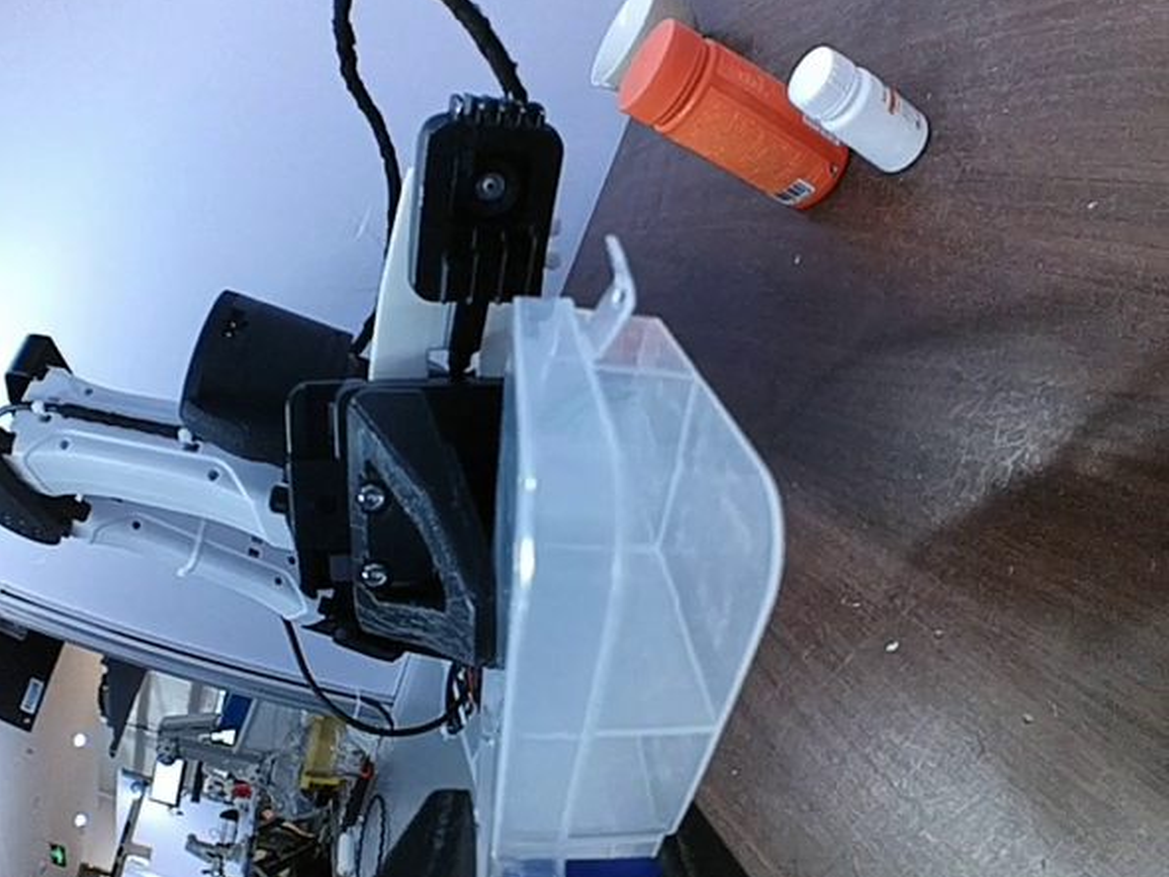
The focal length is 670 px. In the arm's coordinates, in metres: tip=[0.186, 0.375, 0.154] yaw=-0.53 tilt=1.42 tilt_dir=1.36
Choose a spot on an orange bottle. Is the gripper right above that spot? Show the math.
Orange bottle: pixel (687, 86)
Where the gripper would land: (1014, 817)
Error right in the image ≈ 0.065 m (measured in the arm's xy plane; from this camera angle, the point appears left of the landing spot)
Error up in the image ≈ 0.267 m
Image right, in the arm's axes = (cos(yaw), sin(yaw)) = (cos(-0.53), sin(-0.53)) = (0.863, -0.506)
Image up, in the arm's axes = (-sin(yaw), cos(yaw)) = (0.506, 0.863)
Move = error right × image right + error up × image up = 0.065 × (0.863, -0.506) + 0.267 × (0.506, 0.863) = (0.191, 0.198) m
Target = tip + move = (0.186, 0.375) + (0.191, 0.198) = (0.377, 0.573) m
Length of the move = √(0.191² + 0.198²) = 0.275 m
Lined up (within 0.02 m)? 0.275 ≥ 0.02, so no
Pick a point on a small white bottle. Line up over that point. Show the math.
Small white bottle: pixel (833, 92)
Where the gripper would land: (1014, 817)
Error right in the image ≈ 0.098 m (measured in the arm's xy plane; from this camera angle, the point appears left of the landing spot)
Error up in the image ≈ 0.232 m
Image right, in the arm's axes = (cos(yaw), sin(yaw)) = (cos(-0.53), sin(-0.53)) = (0.863, -0.506)
Image up, in the arm's axes = (-sin(yaw), cos(yaw)) = (0.506, 0.863)
Move = error right × image right + error up × image up = 0.098 × (0.863, -0.506) + 0.232 × (0.506, 0.863) = (0.202, 0.151) m
Target = tip + move = (0.186, 0.375) + (0.202, 0.151) = (0.388, 0.526) m
Length of the move = √(0.202² + 0.151²) = 0.252 m
Lined up before the move (within 0.02 m)? 0.252 ≥ 0.02, so no
